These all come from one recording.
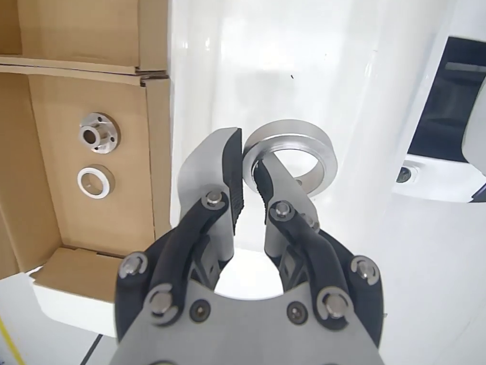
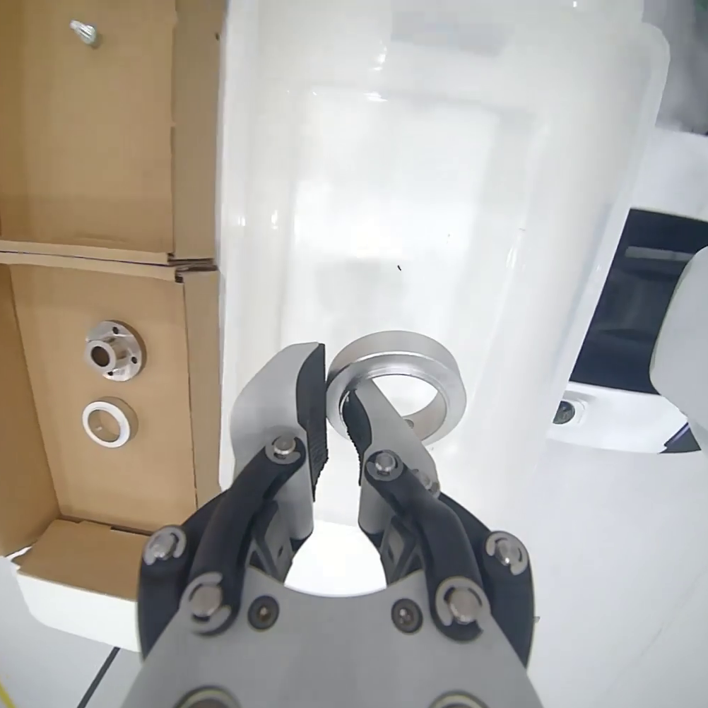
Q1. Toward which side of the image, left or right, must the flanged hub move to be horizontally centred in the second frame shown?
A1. right

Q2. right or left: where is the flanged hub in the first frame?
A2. left

